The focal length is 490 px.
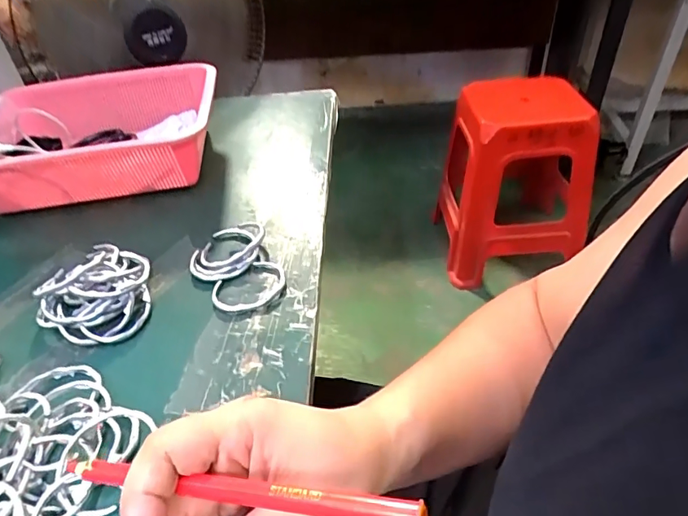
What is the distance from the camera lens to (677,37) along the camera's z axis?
167.8cm

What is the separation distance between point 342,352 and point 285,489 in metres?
1.153

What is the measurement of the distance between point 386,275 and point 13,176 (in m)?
1.102

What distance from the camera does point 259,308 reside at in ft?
1.379

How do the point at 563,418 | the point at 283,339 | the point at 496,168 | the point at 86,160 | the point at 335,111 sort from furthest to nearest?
the point at 496,168 → the point at 335,111 → the point at 86,160 → the point at 283,339 → the point at 563,418

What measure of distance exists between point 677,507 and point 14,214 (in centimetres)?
64.2

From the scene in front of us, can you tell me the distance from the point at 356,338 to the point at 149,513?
1155mm

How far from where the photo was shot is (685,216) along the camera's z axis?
0.684ft

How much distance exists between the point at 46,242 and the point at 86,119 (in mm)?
252

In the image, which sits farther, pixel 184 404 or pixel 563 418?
pixel 184 404

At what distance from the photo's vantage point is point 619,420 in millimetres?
182

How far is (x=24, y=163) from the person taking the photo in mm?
499

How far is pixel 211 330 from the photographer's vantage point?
41.1cm

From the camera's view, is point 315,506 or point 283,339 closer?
point 315,506

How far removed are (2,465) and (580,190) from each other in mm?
1465

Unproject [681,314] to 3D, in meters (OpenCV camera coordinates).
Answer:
(0.122, 0.020, 0.177)

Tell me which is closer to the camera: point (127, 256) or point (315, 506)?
point (315, 506)

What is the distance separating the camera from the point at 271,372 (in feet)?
1.229

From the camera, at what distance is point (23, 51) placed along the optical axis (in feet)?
2.360

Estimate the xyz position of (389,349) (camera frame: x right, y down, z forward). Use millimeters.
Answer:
(124, 250, 1332)

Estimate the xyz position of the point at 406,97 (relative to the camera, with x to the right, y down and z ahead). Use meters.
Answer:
(0.304, -0.780, 2.374)

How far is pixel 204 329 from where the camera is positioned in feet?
1.354

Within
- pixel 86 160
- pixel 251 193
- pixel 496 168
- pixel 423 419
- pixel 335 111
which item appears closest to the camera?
pixel 423 419
